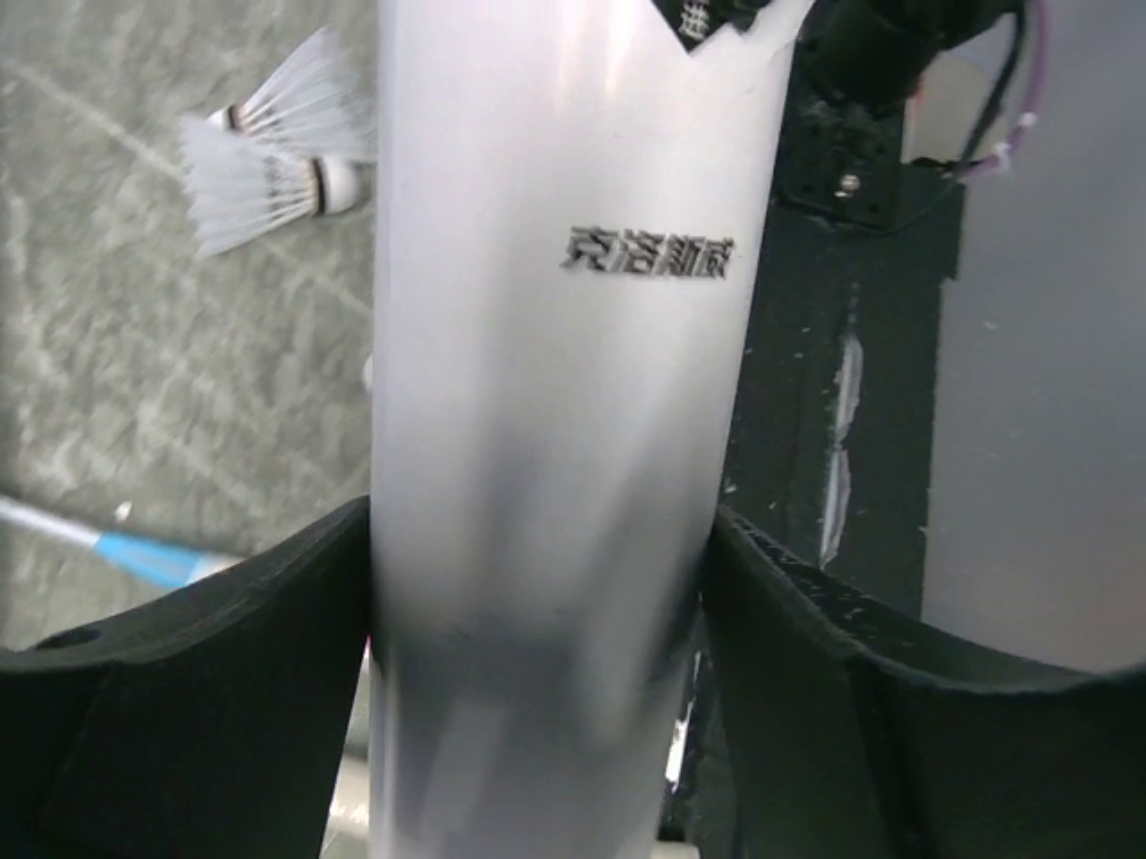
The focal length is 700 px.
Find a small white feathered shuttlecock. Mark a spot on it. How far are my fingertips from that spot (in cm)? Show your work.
Where the fingertips would meet: at (542, 517), depth ≈ 14.9 cm
Small white feathered shuttlecock: at (248, 187), depth ≈ 32.9 cm
Ahead = object depth − fingertip depth = 32.9 − 14.9 = 18.0 cm
Right of the fingertips ≈ -14.7 cm
Down from the fingertips ≈ -13.5 cm
Distance = √(ahead² + right² + down²) = √(18.0² + (-14.7)² + (-13.5)²) = 26.9 cm
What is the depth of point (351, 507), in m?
0.136
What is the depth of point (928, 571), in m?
0.348
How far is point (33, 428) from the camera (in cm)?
31.1
